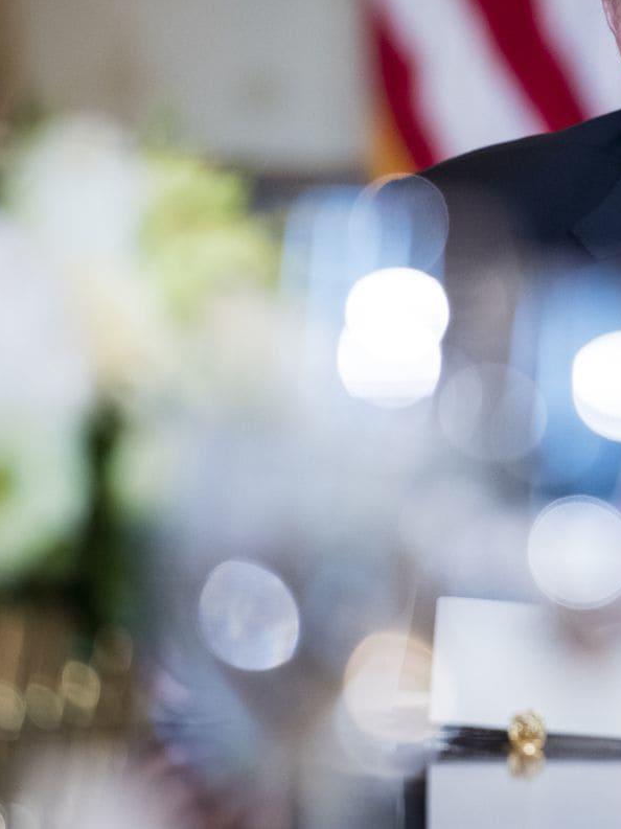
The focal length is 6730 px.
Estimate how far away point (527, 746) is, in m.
3.04
